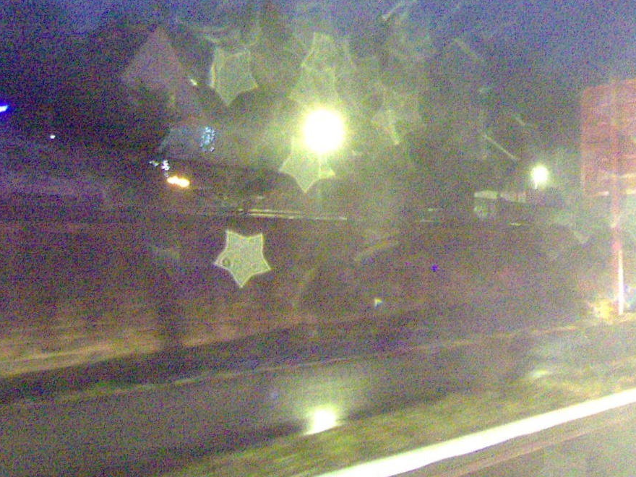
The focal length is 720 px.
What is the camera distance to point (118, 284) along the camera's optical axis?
11413mm

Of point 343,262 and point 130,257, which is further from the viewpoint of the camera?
point 343,262

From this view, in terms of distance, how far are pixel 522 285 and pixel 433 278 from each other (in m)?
9.43

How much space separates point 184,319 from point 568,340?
6.38 m

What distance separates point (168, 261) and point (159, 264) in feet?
0.75

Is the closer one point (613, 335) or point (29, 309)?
point (29, 309)

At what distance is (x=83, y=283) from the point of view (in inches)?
425

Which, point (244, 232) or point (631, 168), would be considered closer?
point (244, 232)

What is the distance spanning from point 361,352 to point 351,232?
27.3 feet

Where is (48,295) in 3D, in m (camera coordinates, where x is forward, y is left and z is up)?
(10.20, 3.89, -0.79)

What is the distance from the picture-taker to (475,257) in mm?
26172

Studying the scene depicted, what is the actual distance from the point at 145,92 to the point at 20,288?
1012 inches

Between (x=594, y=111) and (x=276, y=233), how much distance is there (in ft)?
26.9

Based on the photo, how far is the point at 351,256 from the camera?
60.5 feet

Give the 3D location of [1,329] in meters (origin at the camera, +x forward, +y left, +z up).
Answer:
(9.48, 4.25, -1.17)

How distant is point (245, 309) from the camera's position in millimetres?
14251

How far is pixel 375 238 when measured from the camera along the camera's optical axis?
19.7 m

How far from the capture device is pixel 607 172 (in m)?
17.4

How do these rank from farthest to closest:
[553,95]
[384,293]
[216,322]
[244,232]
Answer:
[553,95] → [384,293] → [244,232] → [216,322]

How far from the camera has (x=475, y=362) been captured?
8988mm

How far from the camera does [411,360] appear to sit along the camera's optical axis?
913cm

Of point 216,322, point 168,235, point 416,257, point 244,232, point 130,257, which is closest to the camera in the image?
point 130,257

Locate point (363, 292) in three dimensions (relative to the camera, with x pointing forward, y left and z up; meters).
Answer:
(18.77, -1.18, -1.36)
